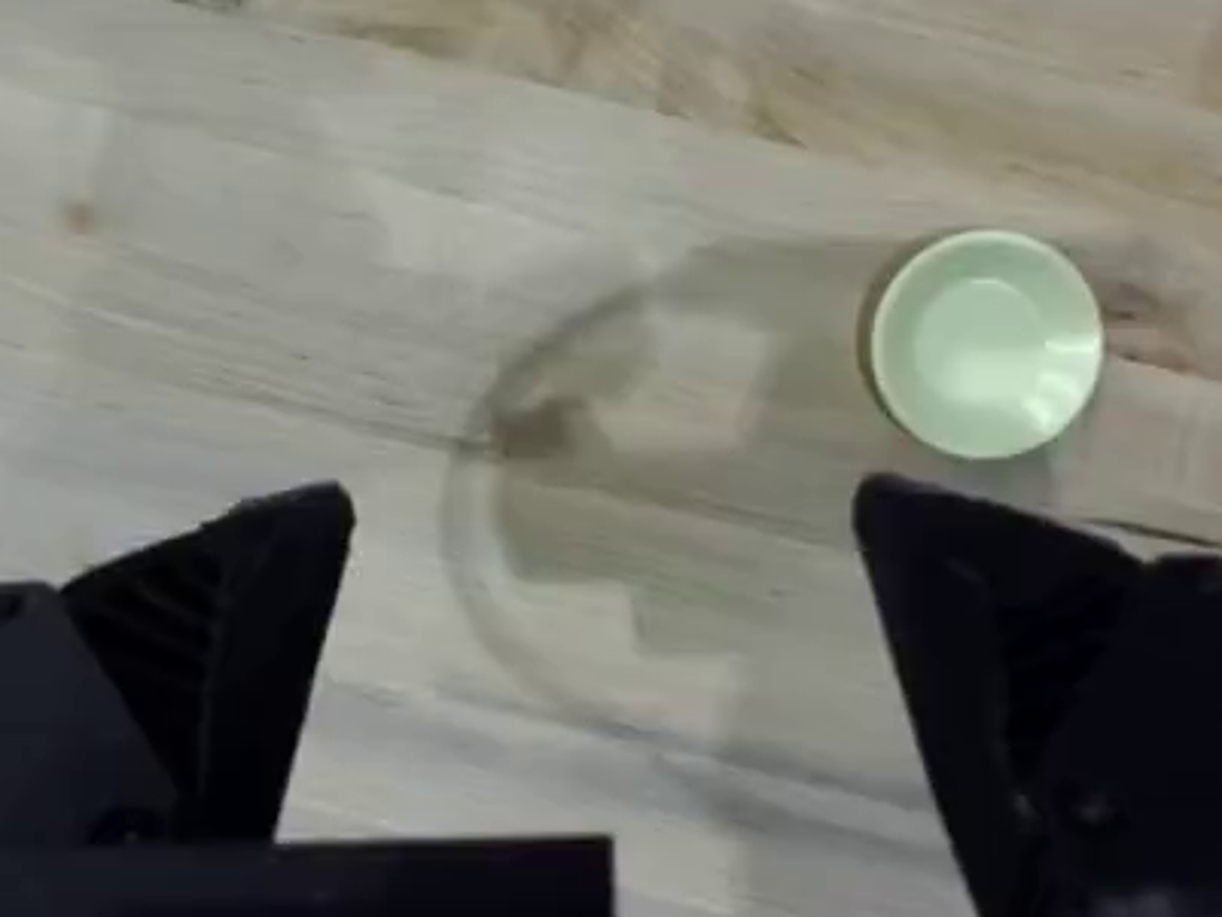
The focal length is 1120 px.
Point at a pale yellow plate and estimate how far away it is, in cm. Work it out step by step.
Pixel: (985, 321)
Edges: (863, 345), (1101, 345)
Size in the image = 1101 − 863 = 238 px
Real size ≈ 8.2 cm
Distance = focal length × real size / size in the image = 1120 × 8.2 / 238 = 38.6 cm
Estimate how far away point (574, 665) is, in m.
0.414
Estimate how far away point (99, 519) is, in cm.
41.4
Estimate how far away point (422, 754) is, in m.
0.419
